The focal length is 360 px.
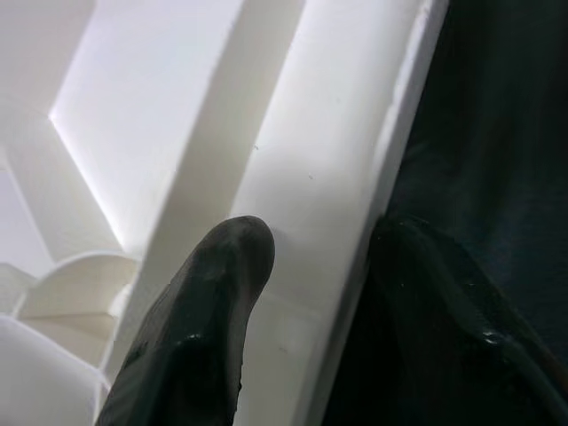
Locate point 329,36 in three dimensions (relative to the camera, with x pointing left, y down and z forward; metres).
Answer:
(-0.017, -0.071, 0.147)

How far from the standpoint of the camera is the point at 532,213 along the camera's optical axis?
101 millimetres

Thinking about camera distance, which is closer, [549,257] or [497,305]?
[497,305]

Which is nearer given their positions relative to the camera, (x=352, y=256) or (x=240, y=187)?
(x=352, y=256)

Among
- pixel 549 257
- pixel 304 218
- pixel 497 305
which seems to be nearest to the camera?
pixel 497 305

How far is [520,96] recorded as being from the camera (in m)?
0.112

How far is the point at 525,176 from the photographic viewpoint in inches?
4.11

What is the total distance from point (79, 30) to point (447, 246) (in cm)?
24.9

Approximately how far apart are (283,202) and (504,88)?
0.082 meters

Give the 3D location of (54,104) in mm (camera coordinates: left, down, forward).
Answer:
(148, -67, 227)

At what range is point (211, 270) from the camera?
0.218 feet

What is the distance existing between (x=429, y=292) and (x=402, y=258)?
1.3 centimetres

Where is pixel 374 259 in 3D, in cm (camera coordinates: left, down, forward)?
(-2.3, 1.3, 9.5)

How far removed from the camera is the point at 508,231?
0.102m

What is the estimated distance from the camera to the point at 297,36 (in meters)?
0.152

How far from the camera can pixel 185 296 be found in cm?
6.1

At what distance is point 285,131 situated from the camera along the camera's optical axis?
0.144 metres

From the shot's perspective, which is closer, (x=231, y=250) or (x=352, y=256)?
(x=231, y=250)

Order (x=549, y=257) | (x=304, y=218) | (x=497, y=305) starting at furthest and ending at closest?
1. (x=304, y=218)
2. (x=549, y=257)
3. (x=497, y=305)

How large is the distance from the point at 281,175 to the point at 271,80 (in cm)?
3.8

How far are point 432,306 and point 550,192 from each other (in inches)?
2.50

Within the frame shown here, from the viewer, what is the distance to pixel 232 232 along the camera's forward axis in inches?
3.34

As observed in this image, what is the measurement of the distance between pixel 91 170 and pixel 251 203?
114mm
